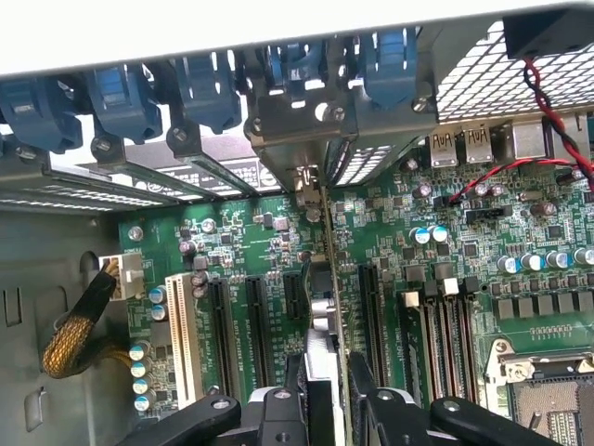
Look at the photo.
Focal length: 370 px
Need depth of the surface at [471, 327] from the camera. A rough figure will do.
8 in
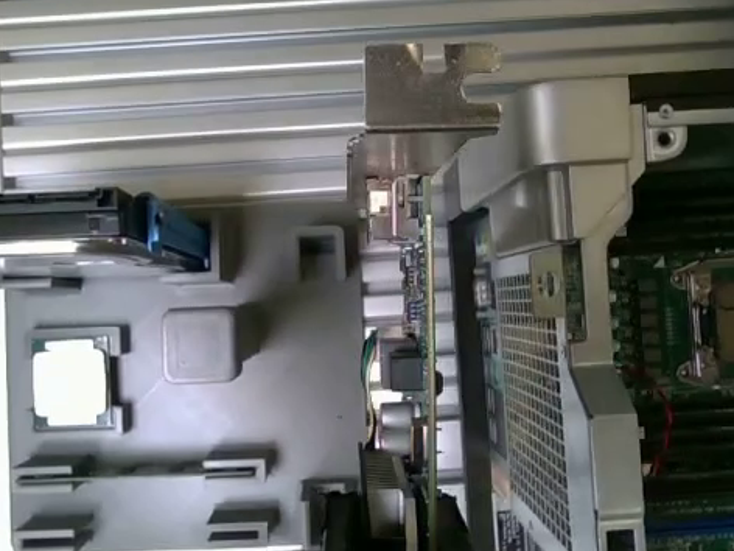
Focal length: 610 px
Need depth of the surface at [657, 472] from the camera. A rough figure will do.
14 in
